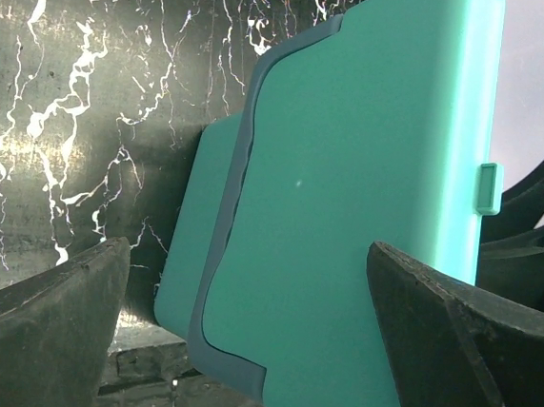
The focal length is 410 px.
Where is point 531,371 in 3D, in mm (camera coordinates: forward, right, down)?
(65, 40, 26)

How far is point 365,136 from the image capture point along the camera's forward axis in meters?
0.178

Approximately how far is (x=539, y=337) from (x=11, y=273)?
0.334 metres

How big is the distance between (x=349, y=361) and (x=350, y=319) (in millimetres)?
15

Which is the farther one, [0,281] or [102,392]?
[102,392]

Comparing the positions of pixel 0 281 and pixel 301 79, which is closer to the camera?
pixel 301 79

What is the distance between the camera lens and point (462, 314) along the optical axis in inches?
3.40

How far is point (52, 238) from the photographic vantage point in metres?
0.318

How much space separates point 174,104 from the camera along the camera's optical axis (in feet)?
1.284

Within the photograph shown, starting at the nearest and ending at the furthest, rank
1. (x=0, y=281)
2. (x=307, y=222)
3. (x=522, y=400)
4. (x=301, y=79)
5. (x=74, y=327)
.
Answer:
(x=522, y=400) → (x=74, y=327) → (x=307, y=222) → (x=301, y=79) → (x=0, y=281)

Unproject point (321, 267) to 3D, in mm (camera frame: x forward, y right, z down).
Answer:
(176, 21, 27)

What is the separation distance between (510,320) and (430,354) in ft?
0.089

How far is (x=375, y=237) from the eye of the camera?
161mm

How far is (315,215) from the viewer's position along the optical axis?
7.35 inches

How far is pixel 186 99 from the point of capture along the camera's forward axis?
400 mm

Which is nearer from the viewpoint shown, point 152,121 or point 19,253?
point 19,253

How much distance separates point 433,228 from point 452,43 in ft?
0.244

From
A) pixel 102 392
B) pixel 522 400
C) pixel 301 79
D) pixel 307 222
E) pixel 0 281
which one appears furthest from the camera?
pixel 102 392

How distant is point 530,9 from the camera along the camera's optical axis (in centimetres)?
78.4

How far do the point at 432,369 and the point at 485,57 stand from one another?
0.409 ft

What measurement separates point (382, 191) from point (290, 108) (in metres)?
0.082

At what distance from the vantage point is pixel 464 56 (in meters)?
0.160

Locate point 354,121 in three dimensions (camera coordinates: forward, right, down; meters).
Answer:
(0.185, 0.037, -0.037)
